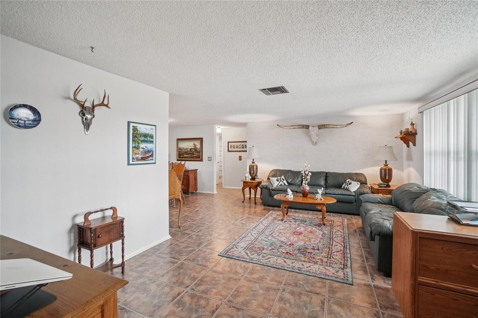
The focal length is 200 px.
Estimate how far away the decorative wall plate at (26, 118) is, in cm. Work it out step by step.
Opposite edges: (7, 116), (41, 116)
Physical size ~ 28.9 cm
Size in pixels = 41 - 7 = 34 px
Distance = focal length * physical size / size in pixels = 200 * 28.9 / 34 = 170.0 cm
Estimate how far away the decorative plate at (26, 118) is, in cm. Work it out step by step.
Opposite edges: (7, 116), (41, 116)
Physical size ~ 29.0 cm
Size in pixels = 41 - 7 = 34 px
Distance = focal length * physical size / size in pixels = 200 * 29.0 / 34 = 170.6 cm
